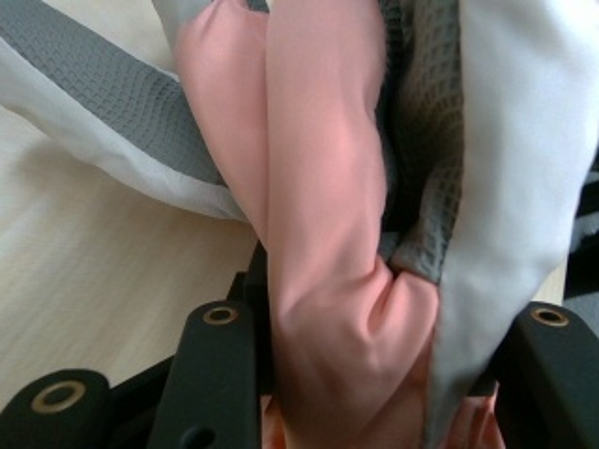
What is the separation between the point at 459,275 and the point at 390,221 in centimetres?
2.0

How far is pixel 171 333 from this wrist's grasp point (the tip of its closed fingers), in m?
0.061

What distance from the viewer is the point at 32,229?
11.5cm

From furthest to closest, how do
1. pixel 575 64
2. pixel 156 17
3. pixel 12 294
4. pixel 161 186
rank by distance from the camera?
pixel 156 17
pixel 12 294
pixel 161 186
pixel 575 64

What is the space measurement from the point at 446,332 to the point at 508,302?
1.1 cm

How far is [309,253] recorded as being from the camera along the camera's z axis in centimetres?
6.6

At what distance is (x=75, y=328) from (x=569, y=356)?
0.116m

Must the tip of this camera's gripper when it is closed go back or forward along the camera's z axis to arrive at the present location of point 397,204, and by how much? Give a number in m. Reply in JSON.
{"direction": "back", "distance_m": 0.034}

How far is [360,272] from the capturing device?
0.066 metres

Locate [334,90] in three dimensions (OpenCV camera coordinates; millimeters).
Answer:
(5, -21, 63)

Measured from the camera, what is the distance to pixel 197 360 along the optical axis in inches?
2.49

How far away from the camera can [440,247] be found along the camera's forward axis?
0.211 feet

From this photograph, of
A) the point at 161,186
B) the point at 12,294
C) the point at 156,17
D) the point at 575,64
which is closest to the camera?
the point at 575,64

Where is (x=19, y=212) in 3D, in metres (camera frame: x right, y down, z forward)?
(-0.076, -0.003, 0.115)

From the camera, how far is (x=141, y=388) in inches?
2.65

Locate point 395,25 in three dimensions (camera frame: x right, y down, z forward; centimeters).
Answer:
(1.6, -3.4, 6.8)

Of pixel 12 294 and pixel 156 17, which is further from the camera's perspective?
pixel 156 17

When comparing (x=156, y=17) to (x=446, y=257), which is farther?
(x=156, y=17)

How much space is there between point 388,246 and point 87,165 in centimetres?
9.8

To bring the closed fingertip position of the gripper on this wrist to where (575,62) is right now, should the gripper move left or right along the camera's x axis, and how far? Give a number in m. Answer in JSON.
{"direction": "right", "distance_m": 0.020}

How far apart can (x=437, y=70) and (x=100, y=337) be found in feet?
0.356

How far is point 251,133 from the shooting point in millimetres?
74

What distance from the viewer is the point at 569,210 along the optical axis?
0.059 m

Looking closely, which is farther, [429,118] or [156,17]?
[156,17]

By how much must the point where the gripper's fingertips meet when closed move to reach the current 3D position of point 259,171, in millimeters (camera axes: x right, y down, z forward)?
(-24, -17, -39)

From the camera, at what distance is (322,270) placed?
6.6 centimetres
